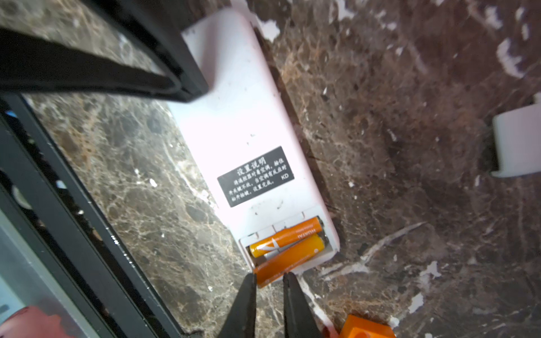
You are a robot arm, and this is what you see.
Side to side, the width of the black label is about 17 mm.
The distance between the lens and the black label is 96 mm.
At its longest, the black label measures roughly 36 mm.
